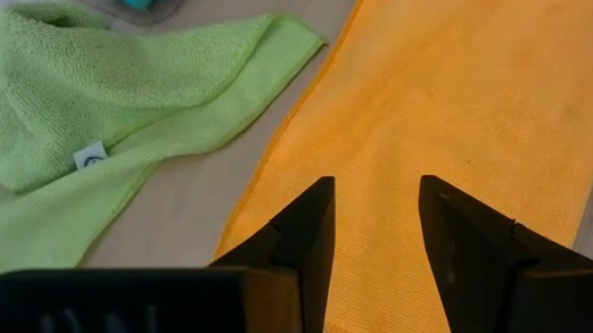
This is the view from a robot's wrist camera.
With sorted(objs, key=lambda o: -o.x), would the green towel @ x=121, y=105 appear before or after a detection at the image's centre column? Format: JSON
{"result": "after"}
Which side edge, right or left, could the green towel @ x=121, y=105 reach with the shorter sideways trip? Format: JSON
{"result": "left"}
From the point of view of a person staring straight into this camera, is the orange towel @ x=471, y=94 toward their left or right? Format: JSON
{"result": "left"}
